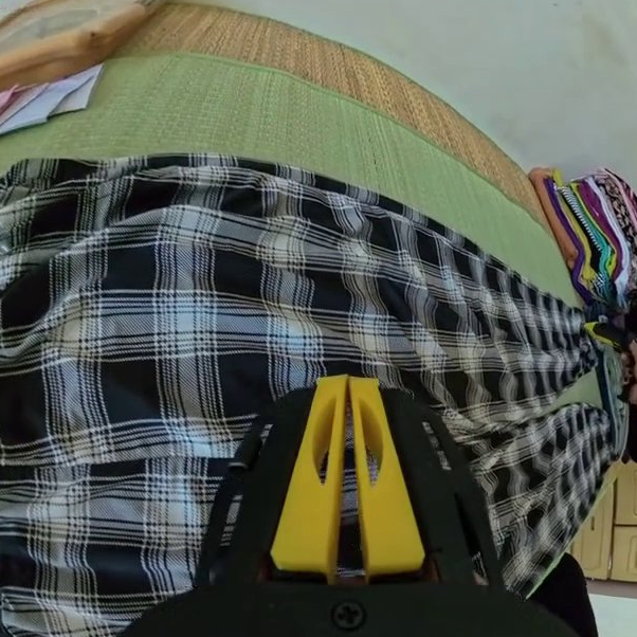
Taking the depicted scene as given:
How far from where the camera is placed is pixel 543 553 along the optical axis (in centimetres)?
19.0

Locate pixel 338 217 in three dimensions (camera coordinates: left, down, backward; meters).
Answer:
(-0.014, -0.081, -0.236)

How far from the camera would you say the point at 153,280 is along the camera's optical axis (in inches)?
5.95

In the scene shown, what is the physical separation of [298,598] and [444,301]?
26.5cm

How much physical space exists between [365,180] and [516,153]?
26.18 inches

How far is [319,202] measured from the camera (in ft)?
0.762

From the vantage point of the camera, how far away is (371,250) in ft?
0.795

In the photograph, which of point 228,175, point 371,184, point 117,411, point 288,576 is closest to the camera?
point 288,576

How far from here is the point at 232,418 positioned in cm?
14.5

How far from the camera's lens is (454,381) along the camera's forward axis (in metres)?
0.229

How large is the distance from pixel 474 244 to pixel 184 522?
38.8cm

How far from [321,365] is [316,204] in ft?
0.426

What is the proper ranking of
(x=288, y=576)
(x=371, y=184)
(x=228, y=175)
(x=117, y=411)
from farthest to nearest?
(x=371, y=184), (x=228, y=175), (x=117, y=411), (x=288, y=576)

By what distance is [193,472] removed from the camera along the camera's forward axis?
4.96 inches

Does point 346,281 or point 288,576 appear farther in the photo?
point 346,281

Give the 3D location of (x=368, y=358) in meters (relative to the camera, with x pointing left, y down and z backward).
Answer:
(-0.033, 0.026, -0.193)

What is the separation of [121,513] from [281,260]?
0.561ft

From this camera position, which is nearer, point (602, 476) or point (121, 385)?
point (121, 385)

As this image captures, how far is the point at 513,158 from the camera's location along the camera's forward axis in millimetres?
644

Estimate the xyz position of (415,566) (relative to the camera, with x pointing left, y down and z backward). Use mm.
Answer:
(-21, 54, -47)

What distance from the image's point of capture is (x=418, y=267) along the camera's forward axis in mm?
261

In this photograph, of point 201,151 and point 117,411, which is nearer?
point 117,411

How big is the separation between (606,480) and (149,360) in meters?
0.770
